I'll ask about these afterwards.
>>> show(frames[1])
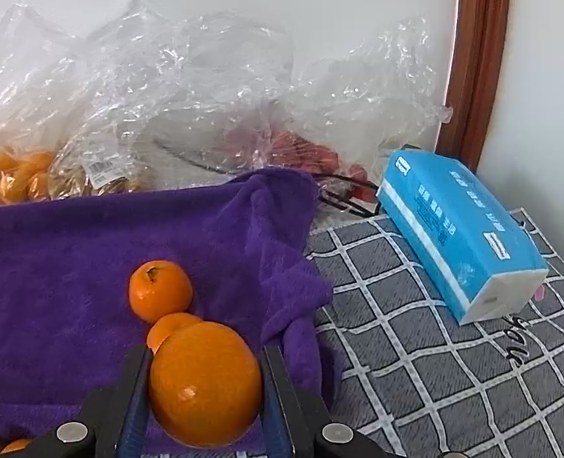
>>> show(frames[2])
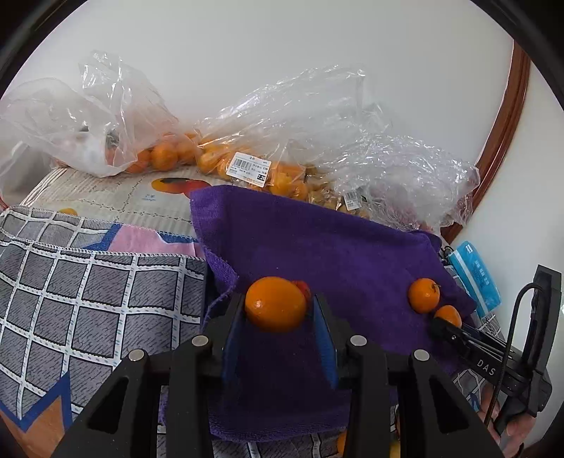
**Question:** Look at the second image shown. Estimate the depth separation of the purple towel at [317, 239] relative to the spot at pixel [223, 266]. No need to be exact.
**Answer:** Around 116 mm, I think.

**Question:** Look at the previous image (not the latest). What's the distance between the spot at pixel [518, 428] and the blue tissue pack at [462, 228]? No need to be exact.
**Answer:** 147 mm

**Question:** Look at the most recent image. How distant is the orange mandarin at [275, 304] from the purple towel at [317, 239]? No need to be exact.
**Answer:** I'd say 151 mm.

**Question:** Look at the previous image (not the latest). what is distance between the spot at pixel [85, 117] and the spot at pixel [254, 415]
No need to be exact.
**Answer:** Around 371 mm, point to point.

